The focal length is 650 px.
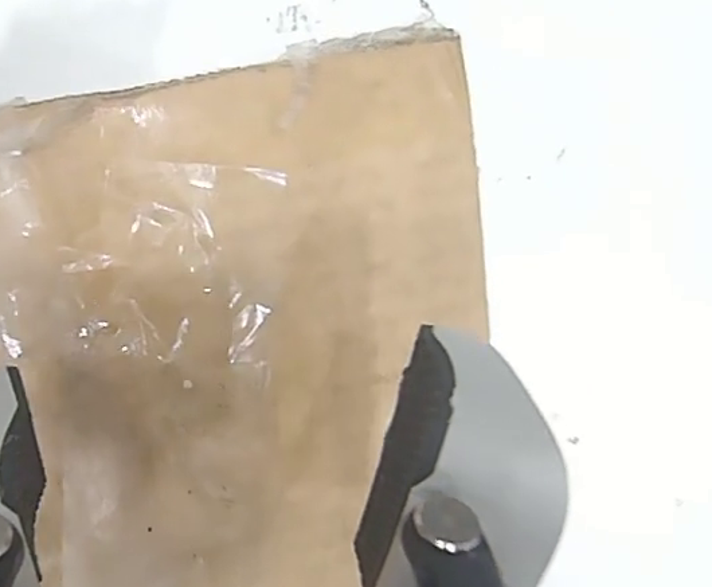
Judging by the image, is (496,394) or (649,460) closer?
(496,394)

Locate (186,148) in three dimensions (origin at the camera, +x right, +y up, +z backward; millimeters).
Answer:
(-36, 30, -134)

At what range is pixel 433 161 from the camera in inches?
5.88

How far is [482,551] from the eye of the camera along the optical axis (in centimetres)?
8.4

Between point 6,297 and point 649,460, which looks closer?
point 6,297

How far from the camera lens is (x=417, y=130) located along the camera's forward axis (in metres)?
0.147

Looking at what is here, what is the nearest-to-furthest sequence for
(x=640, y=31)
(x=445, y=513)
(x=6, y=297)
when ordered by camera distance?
(x=445, y=513) → (x=6, y=297) → (x=640, y=31)

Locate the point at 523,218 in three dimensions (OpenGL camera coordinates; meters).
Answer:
(0.075, 0.034, -0.333)

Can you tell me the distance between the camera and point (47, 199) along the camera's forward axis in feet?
0.415

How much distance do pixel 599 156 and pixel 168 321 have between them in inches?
10.27

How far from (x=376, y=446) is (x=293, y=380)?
1.05 inches

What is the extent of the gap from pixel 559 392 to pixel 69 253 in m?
0.280

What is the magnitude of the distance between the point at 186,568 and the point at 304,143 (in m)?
0.103

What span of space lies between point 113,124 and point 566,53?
254 mm

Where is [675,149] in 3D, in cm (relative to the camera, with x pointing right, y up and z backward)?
(14.8, 6.7, -34.5)

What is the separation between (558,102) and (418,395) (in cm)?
25.6

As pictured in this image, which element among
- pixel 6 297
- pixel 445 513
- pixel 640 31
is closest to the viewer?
pixel 445 513

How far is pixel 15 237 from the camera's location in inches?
4.93

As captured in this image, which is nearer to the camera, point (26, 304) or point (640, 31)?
point (26, 304)

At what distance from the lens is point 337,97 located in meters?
0.141

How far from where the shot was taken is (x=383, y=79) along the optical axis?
0.144 metres

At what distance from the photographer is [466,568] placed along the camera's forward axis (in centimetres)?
8.1

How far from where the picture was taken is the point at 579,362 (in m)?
0.350
